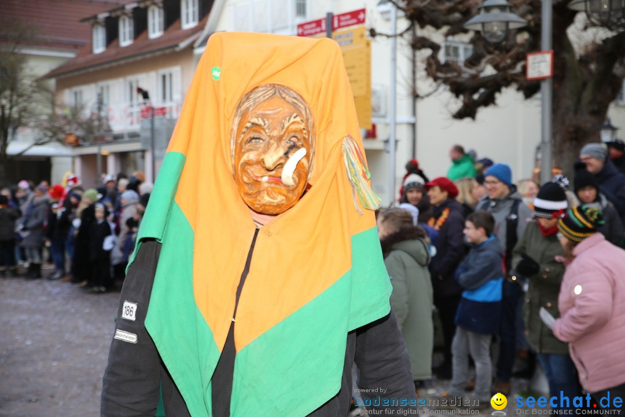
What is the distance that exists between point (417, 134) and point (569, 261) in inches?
647

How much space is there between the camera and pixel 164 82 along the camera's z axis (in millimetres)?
28156

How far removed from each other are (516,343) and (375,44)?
51.3ft

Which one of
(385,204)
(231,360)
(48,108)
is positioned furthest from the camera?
(48,108)

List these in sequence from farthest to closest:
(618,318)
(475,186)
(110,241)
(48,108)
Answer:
(48,108) > (110,241) > (475,186) > (618,318)

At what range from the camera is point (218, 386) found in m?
1.89

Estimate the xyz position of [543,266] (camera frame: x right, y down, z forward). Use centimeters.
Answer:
(172, 43, 528)

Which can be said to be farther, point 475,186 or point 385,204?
point 385,204

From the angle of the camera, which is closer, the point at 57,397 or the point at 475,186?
the point at 57,397

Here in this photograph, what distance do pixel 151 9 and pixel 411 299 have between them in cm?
2669

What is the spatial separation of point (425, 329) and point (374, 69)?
16267 mm

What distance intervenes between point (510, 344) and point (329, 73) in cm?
467

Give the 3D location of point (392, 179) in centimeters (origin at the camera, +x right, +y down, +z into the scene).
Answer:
(180, -64, 1599)

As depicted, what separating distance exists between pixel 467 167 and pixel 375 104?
11.3 meters

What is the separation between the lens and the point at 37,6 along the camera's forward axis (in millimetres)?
13039

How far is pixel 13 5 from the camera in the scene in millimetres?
11758

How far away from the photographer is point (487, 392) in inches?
227

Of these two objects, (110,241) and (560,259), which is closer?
(560,259)

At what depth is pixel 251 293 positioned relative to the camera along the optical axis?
1861 millimetres

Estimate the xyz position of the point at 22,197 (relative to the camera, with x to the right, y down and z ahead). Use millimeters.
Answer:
(-7328, -271, 18000)

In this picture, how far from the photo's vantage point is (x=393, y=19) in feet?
54.3

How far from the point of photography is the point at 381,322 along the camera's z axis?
6.87 ft

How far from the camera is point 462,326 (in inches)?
232
